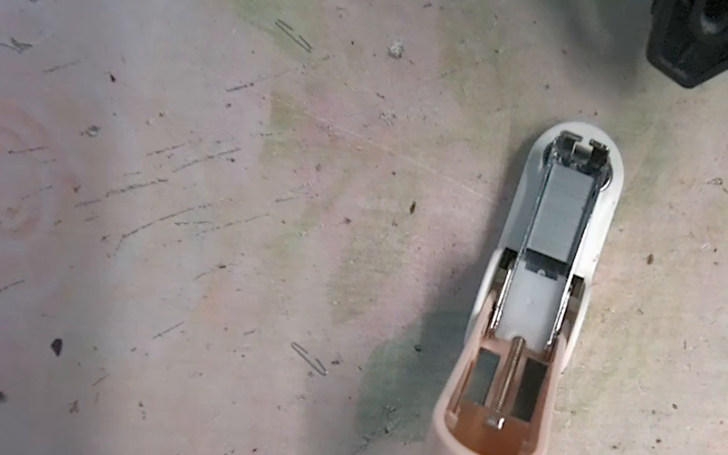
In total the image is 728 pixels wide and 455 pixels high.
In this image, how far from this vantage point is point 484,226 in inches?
6.93

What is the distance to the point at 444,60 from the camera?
0.622ft

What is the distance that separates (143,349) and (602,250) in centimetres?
13.4

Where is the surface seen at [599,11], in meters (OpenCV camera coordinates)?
(0.069, -0.058, 0.183)

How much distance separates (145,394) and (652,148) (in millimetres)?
160

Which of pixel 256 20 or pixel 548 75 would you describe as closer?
pixel 548 75

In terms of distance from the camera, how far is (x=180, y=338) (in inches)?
7.42

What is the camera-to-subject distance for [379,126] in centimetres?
18.9

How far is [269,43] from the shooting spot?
201 mm

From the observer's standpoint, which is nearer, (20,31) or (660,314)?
(660,314)

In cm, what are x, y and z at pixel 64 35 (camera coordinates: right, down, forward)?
(-7.8, -4.6, 21.4)

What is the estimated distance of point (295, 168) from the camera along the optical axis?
0.192 meters

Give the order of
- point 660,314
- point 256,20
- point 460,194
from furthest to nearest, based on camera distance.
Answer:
point 256,20
point 460,194
point 660,314

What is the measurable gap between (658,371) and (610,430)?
22 millimetres

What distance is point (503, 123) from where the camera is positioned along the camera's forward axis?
0.182 m

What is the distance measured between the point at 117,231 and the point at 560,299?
127mm

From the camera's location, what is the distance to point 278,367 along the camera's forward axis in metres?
0.181

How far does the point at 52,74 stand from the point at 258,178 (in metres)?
0.062

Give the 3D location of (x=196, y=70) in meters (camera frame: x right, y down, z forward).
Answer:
(-0.043, -0.038, 0.204)

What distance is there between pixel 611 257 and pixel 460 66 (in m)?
0.068

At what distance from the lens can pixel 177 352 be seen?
0.616 ft

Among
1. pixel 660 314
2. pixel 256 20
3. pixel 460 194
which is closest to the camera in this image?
pixel 660 314

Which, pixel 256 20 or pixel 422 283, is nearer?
pixel 422 283
